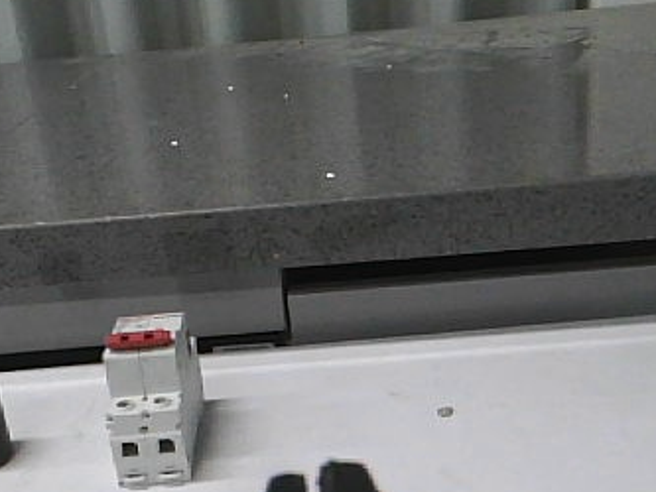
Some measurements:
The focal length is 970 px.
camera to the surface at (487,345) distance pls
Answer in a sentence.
The camera sees the surface at (487,345) at a depth of 57.9 centimeters.
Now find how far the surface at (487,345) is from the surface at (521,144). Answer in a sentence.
The surface at (521,144) and the surface at (487,345) sit about 13.6 centimeters from each other.
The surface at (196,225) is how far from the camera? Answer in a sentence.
From the lens, the surface at (196,225) is about 55.5 centimeters away.
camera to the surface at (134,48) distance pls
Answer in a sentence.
From where the picture was taken, the surface at (134,48) is about 108.6 centimeters away.
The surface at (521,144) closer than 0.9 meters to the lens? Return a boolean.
true
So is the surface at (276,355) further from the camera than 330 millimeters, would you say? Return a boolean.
true
